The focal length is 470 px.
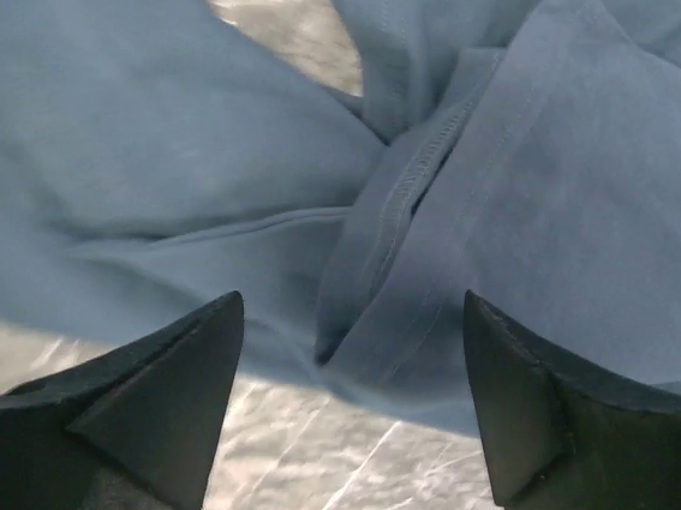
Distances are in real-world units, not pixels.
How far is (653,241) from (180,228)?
0.588 ft

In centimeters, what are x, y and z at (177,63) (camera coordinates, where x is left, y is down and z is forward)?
(5.8, -6.8, 16.9)

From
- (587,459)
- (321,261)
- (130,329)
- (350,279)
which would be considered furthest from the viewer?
(130,329)

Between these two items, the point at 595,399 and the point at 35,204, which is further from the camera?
the point at 35,204

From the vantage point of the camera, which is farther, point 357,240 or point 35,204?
point 35,204

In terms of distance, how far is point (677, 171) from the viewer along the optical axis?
0.563ft

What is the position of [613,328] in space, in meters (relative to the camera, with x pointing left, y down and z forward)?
(-0.097, 0.026, 0.161)

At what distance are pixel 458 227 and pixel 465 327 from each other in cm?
3.3

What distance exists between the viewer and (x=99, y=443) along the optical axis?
7.4 cm

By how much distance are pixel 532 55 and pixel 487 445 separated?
128 mm

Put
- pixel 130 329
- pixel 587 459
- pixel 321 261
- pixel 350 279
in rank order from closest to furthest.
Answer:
1. pixel 587 459
2. pixel 350 279
3. pixel 321 261
4. pixel 130 329

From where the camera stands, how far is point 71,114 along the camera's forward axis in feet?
0.572

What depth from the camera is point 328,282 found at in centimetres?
16.1

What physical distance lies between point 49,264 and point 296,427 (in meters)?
0.132

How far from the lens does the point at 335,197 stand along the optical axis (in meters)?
0.179

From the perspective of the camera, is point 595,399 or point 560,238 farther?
point 560,238

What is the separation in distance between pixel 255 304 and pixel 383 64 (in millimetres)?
106

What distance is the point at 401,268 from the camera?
0.501 feet

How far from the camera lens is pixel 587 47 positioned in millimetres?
166

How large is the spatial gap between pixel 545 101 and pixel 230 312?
0.127 metres

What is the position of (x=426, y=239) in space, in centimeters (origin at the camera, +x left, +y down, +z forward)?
(-2.8, -0.5, 15.3)

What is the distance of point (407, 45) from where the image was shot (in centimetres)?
16.8

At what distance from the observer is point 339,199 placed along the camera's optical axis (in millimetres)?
179
